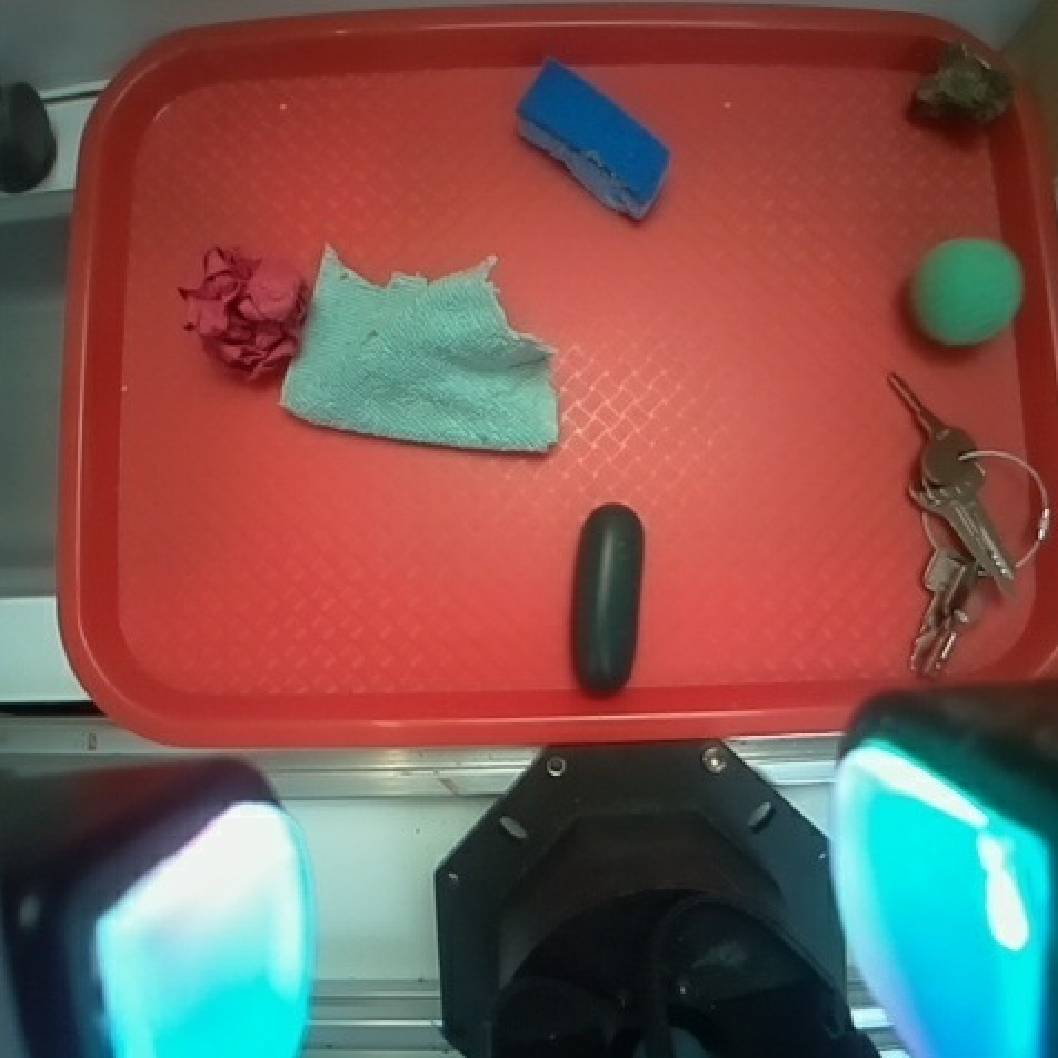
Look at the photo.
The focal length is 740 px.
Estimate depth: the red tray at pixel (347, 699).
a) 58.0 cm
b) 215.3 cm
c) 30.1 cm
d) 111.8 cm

c)

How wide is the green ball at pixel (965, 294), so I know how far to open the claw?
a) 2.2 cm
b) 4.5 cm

b)

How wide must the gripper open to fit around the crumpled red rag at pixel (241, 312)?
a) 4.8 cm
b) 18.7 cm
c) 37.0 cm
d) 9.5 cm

a)

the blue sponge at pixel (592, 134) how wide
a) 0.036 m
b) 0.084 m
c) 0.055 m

a)

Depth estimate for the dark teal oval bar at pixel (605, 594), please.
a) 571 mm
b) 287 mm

b)

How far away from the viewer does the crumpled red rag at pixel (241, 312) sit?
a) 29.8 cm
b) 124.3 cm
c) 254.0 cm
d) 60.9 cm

a)

